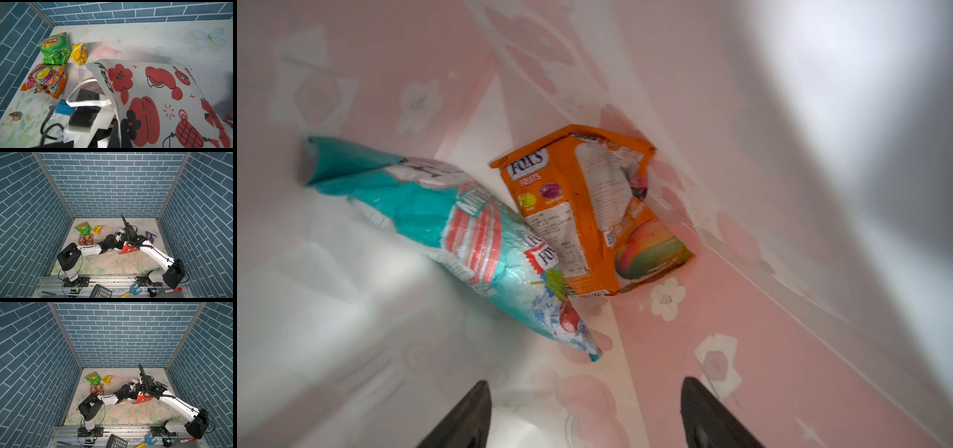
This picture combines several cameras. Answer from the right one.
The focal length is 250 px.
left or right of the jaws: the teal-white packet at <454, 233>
left
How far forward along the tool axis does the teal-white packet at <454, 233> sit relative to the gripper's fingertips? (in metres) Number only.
0.068
